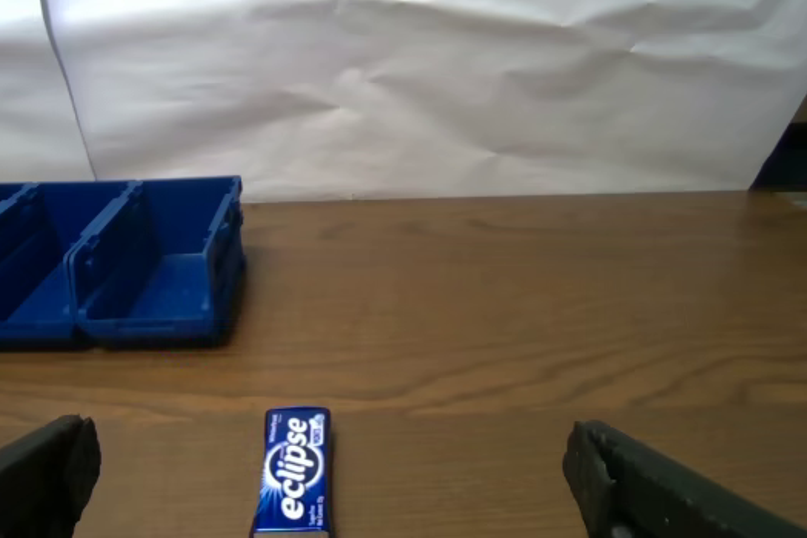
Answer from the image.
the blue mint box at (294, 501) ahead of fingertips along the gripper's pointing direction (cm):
8.8
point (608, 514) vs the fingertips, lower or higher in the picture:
lower
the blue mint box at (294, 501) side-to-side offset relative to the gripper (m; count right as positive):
-0.023
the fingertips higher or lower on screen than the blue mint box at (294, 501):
higher
